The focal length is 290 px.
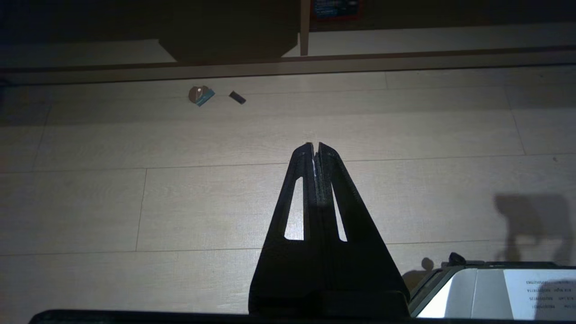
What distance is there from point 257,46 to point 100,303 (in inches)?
27.00

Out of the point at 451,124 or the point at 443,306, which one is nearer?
the point at 443,306

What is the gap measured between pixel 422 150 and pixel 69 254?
2.803 feet

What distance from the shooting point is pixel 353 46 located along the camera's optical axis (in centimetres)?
71.7

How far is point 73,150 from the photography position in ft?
2.370

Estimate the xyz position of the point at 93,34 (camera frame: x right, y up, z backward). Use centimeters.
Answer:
(-50.3, 33.0, -73.8)

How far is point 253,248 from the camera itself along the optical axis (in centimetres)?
64.7

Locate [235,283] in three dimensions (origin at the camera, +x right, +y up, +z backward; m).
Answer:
(-0.118, -0.255, -0.626)

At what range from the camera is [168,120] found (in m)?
0.743

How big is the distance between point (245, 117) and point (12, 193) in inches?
23.04

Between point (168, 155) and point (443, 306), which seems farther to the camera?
point (168, 155)

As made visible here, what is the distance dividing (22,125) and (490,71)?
4.038 feet

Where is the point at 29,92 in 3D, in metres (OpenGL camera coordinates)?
(-0.698, 0.192, -0.772)

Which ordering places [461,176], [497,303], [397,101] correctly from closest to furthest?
[497,303]
[461,176]
[397,101]

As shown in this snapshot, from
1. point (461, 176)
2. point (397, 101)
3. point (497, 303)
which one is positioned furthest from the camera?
point (397, 101)

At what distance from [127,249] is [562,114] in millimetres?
1100

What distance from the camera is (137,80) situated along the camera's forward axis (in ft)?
2.526

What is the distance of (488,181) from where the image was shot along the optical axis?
0.685 metres

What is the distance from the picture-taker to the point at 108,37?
73.6 cm

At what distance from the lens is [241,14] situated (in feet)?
2.454

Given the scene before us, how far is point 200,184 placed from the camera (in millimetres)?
693

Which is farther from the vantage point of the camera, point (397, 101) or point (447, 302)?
point (397, 101)

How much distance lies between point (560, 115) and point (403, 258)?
0.549 meters
